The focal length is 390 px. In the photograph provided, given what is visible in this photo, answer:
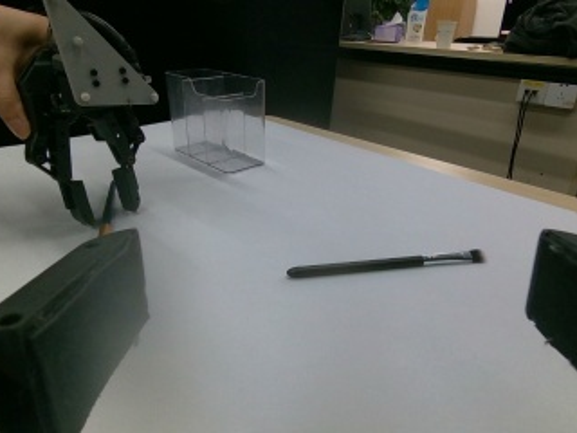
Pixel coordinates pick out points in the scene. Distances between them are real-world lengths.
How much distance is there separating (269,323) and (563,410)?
154 mm

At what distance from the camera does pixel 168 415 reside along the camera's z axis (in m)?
0.18

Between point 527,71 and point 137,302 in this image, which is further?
point 527,71

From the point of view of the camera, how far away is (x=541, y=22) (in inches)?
48.36

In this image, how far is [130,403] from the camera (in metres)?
0.19

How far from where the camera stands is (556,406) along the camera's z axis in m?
0.18

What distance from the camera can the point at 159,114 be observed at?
0.93 m

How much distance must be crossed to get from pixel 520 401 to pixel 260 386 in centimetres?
12.6

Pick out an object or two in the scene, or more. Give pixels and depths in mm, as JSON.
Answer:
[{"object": "black brush", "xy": [386, 264], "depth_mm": 285}, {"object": "holder", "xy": [219, 116], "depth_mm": 427}]

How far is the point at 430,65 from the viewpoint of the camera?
4.912 feet

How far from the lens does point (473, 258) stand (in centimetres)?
29.5

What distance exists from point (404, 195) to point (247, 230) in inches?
6.80

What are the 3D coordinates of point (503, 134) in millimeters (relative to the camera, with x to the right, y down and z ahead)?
(792, -302, 1413)

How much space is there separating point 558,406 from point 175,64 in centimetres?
98.7

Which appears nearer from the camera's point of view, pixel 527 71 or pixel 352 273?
pixel 352 273

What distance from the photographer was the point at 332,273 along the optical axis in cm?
28.0

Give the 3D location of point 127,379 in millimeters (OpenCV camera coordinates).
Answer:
(-81, 82, 199)

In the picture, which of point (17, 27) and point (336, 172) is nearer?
point (17, 27)
